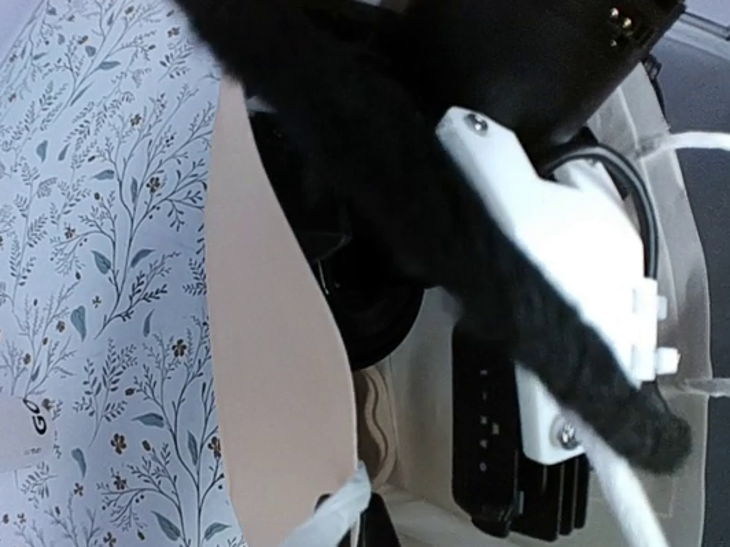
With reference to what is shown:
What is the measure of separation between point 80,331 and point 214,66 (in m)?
0.303

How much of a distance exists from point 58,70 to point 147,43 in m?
0.140

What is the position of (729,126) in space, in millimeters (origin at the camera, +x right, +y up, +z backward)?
(399, 160, -388)

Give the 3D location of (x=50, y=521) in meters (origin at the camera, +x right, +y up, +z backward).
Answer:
(-0.299, -0.238, -0.332)

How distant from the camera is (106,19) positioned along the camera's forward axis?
49.5 cm

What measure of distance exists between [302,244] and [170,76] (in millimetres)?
446

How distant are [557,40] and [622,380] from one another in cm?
7.1

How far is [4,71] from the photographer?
497 mm

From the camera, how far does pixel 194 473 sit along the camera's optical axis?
0.341 m

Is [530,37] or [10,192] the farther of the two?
[10,192]

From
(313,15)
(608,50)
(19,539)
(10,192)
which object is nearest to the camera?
(608,50)

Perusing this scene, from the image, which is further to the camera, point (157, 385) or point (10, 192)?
point (10, 192)

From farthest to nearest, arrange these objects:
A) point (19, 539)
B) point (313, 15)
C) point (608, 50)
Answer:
point (19, 539), point (313, 15), point (608, 50)

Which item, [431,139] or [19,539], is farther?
[19,539]

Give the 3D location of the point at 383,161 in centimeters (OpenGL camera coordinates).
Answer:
(0.4, 2.2, -9.1)

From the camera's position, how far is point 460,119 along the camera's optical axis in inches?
3.67

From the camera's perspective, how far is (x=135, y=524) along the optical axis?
0.330 metres

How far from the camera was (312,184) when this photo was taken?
11.2 cm

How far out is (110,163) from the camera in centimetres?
42.7

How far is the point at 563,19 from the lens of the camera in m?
0.078

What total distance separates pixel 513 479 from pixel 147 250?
1.284 feet

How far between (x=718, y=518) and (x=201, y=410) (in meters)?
0.462

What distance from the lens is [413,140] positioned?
3.64 inches
